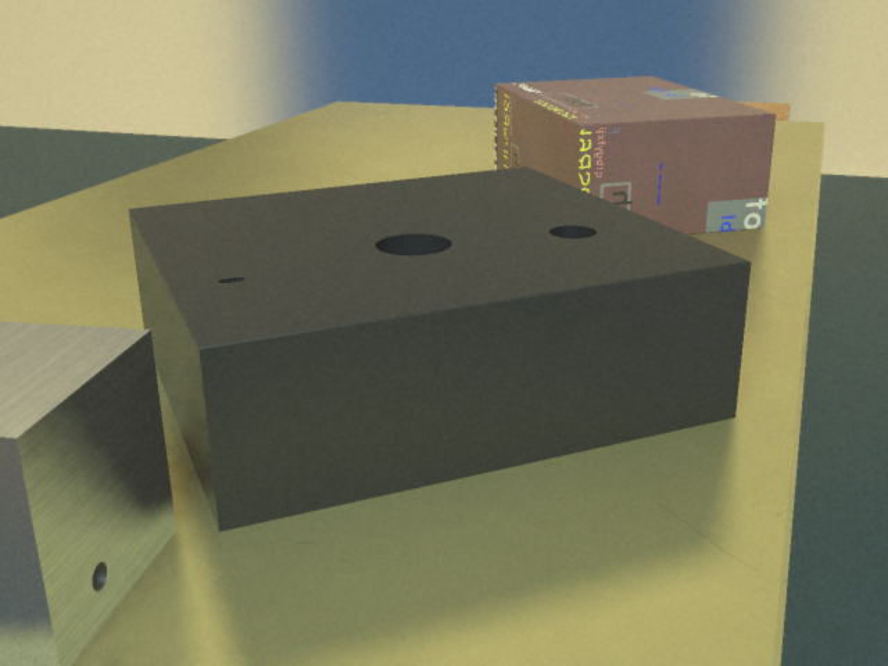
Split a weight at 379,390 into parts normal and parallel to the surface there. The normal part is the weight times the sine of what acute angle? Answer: 0°.
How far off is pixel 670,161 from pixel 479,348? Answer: 31.0 cm.
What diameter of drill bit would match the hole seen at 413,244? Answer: 2.9 cm.
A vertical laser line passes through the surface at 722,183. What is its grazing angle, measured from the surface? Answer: 0°.
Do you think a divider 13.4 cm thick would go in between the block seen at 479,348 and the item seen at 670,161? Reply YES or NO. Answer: NO.
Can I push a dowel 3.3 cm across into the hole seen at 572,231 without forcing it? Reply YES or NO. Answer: NO.
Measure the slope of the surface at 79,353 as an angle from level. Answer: 0°.
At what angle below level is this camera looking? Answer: 22°.
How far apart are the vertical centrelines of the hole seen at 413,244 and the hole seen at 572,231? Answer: 6.4 cm.
